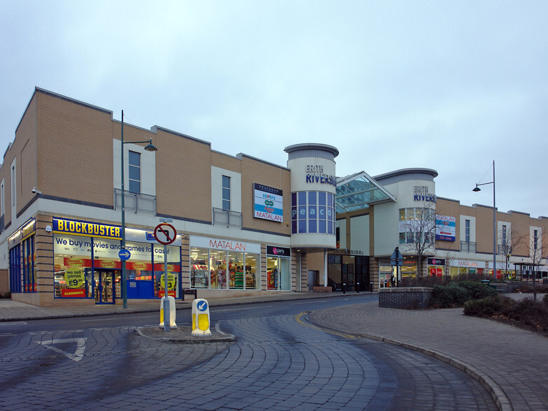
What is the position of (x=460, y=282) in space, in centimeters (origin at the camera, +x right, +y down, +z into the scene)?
(864, 354, 2236)

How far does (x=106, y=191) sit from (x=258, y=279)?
570 inches

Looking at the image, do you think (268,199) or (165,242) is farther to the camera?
(268,199)

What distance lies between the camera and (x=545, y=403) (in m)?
5.53

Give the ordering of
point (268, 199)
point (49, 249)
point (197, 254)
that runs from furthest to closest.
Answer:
1. point (268, 199)
2. point (197, 254)
3. point (49, 249)

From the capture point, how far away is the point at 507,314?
49.9ft

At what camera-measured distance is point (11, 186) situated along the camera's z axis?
3237 centimetres

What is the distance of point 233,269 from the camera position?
35.3 metres

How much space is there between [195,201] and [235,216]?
4102mm

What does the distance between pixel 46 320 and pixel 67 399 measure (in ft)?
46.0

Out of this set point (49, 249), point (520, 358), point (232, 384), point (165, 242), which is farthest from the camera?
point (49, 249)

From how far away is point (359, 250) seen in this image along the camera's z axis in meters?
55.6

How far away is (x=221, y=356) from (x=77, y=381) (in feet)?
9.63

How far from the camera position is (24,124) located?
89.8 ft

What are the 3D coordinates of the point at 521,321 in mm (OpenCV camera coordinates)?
(7122, 3346, 13911)

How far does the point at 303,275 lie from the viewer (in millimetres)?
42184

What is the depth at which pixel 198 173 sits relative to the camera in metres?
33.0

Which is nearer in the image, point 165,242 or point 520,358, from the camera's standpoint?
point 520,358

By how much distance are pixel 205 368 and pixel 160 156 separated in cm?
2404

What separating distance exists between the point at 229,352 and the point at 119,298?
1946cm

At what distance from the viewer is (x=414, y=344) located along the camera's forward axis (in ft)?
34.5

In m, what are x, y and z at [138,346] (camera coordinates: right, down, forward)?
(-2.90, 3.02, 10.40)

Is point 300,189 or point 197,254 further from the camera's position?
point 300,189
